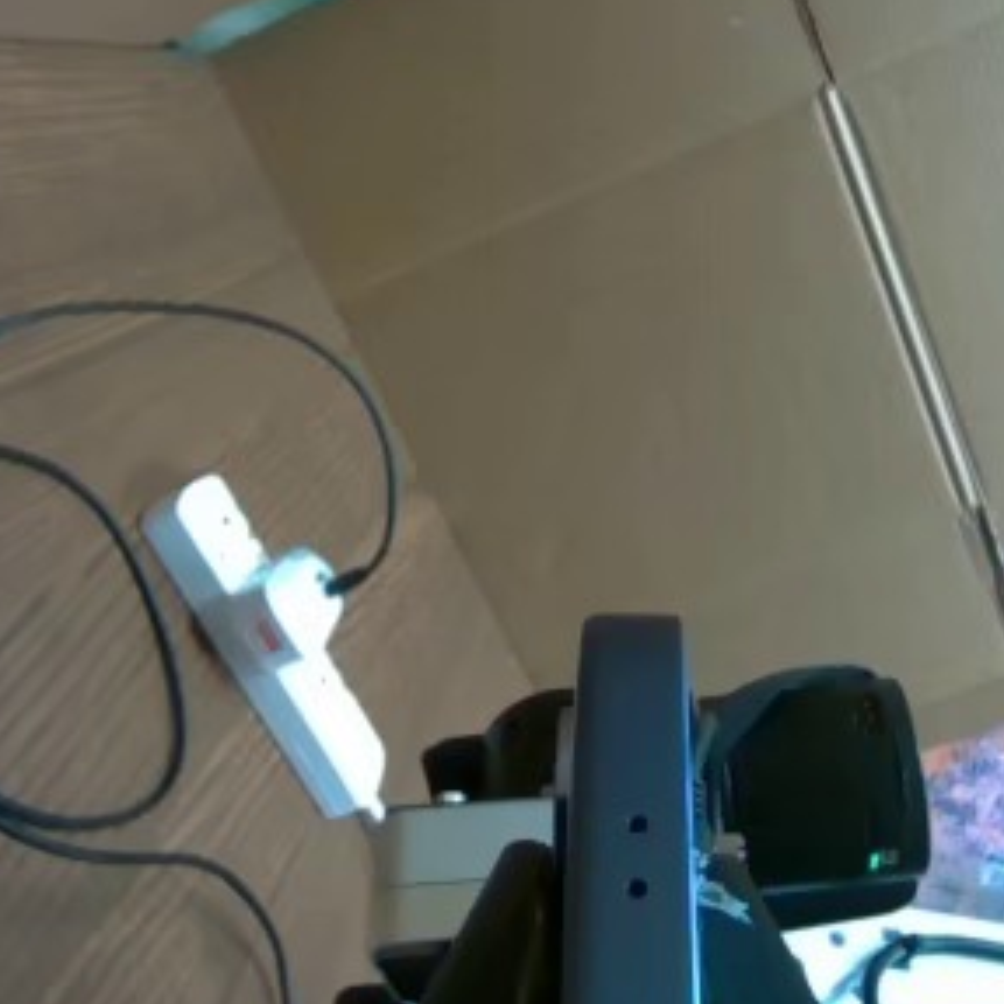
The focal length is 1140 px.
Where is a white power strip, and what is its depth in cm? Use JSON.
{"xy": [257, 596], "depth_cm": 59.1}
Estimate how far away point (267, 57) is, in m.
0.891
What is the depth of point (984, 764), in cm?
110.3
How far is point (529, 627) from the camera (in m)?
1.055
